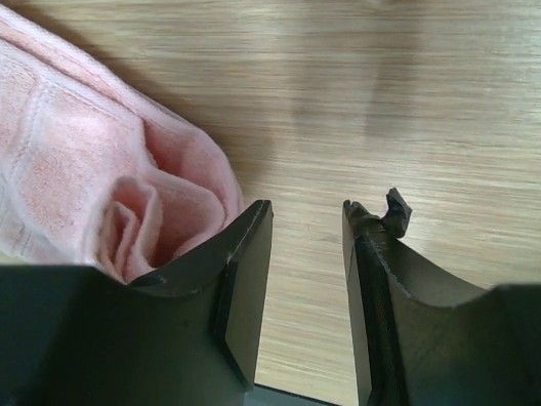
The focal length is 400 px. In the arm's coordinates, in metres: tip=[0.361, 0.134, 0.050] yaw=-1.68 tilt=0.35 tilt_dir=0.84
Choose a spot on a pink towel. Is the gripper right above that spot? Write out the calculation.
Pink towel: pixel (100, 179)
Where the gripper would land: (330, 150)
Offset right in the picture ~ -0.105 m
Offset up in the picture ~ -0.019 m
Picture right, in the arm's axes = (cos(yaw), sin(yaw)) = (cos(-1.68), sin(-1.68)) = (-0.109, -0.994)
Picture up, in the arm's axes = (-sin(yaw), cos(yaw)) = (0.994, -0.109)
Move = offset right * picture right + offset up * picture up = -0.105 * (-0.109, -0.994) + (-0.019) * (0.994, -0.109) = (-0.007, 0.106) m
Goal = tip + move = (0.361, 0.134) + (-0.007, 0.106) = (0.354, 0.240) m
Distance to move = sqrt((-0.007)**2 + 0.106**2) = 0.106 m
Lined up (within 0.02 m)? 0.106 >= 0.02, so no
